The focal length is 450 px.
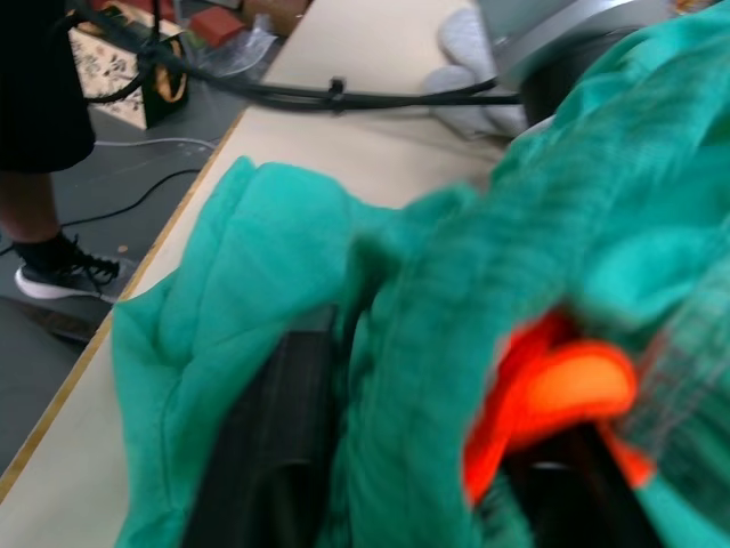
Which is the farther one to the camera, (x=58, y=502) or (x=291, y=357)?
(x=58, y=502)

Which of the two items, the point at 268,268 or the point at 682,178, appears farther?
the point at 268,268

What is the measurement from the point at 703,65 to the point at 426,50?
272 millimetres

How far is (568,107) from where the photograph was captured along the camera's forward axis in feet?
0.297

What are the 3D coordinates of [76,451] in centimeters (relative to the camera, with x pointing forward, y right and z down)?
(11.0, -7.2, 4.5)

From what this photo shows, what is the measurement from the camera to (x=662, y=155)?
6.0 centimetres

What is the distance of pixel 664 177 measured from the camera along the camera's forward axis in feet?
0.199

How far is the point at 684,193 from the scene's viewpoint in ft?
0.204

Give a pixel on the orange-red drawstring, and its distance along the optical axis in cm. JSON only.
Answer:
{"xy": [554, 394], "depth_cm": 5.9}

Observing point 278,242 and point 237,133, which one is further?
point 237,133

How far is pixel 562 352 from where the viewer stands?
0.199 feet

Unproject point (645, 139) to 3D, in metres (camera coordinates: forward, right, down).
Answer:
(0.061, 0.038, -0.018)

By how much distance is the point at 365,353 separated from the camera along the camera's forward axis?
0.231 ft

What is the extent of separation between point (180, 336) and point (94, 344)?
3.2 centimetres

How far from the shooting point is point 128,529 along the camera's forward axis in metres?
0.092

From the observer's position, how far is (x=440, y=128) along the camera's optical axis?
24.7 cm

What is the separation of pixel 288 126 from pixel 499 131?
0.370 feet

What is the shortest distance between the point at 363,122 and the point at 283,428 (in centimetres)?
20.0
